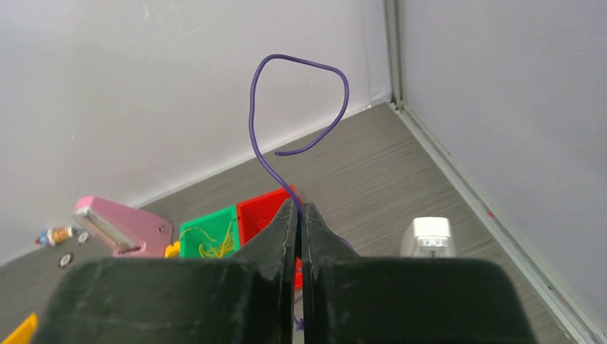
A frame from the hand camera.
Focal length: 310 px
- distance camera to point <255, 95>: 68.6 centimeters
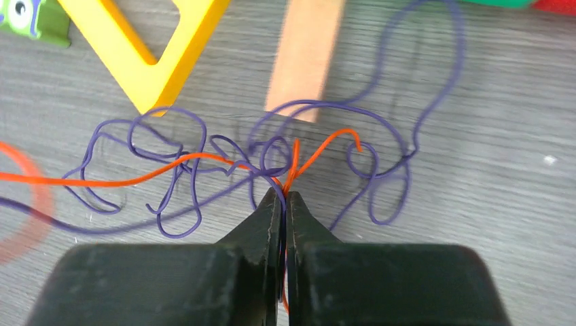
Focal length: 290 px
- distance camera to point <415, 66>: 13.9 centimeters
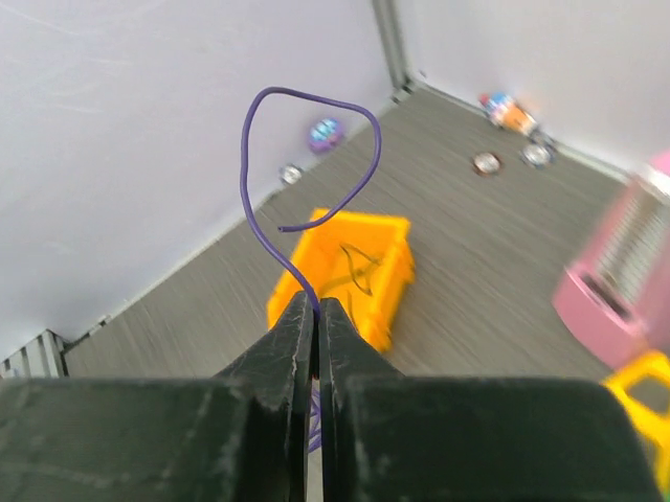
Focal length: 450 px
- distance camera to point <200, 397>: 3.3 centimeters
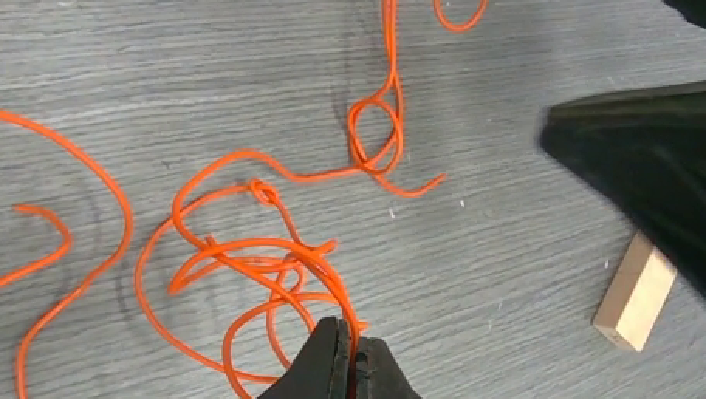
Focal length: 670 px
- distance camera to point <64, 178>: 20.0 centimeters
